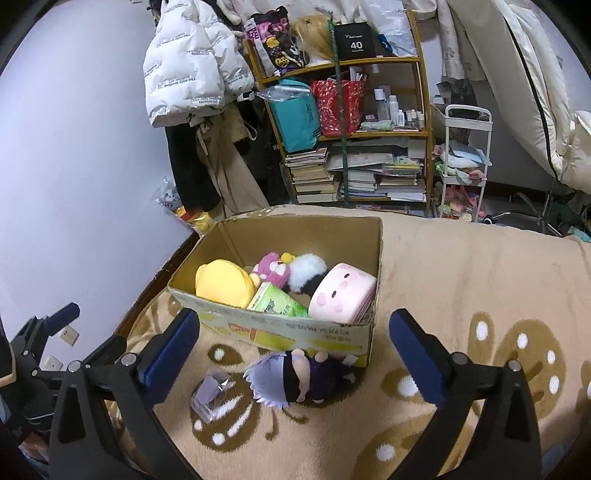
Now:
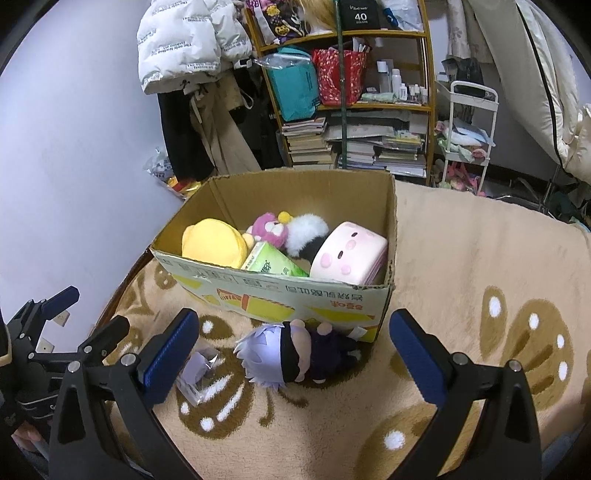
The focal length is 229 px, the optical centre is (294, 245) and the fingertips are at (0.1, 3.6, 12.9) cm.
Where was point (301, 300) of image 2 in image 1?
[300, 334]
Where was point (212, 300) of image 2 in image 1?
[223, 331]
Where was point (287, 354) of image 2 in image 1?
[289, 379]
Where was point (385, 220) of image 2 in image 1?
[377, 260]
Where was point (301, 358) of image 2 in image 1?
[301, 381]
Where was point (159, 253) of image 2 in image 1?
[175, 290]
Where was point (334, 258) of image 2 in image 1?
[328, 297]
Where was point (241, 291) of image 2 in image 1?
[249, 325]
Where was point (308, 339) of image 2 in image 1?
[307, 366]
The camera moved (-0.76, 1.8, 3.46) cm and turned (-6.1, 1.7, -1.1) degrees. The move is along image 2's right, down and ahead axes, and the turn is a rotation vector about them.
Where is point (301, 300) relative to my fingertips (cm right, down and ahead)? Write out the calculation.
Match in image 1: (300, 334)
Lens distortion: small
Without the rotation = (300, 334) rotated by (6.1, -1.7, 1.1) degrees = (292, 307)
Disparity in x = 292 - 301 = -9 px, too small to triangulate
Depth ≈ 17.5 cm
Right of the camera = (x - centre x) * depth / focal length = (301 - 294) * 17.5 / 229 = 0.5 cm
Down from the camera = (y - centre y) * depth / focal length = (300 - 245) * 17.5 / 229 = 4.2 cm
Offset = (right, down, depth) - fingertips = (0.5, 4.2, 17.5) - (0.1, 3.6, 12.9) = (0.4, 0.6, 4.6) cm
Would closing now pinch that exact spot? no
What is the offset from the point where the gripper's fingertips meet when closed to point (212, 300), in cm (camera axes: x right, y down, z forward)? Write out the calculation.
Match in image 1: (223, 331)
Lens distortion: small
Without the rotation = (223, 331) rotated by (6.1, -1.7, 1.1) degrees = (217, 303)
Disparity in x = 217 - 212 = 5 px, too small to triangulate
Depth ≈ 25.6 cm
Right of the camera ≈ -9.8 cm
Down from the camera ≈ 6.6 cm
Offset = (right, down, depth) - fingertips = (-9.8, 6.6, 25.6) - (0.1, 3.6, 12.9) = (-9.9, 3.0, 12.7) cm
Would closing now pinch that exact spot? no
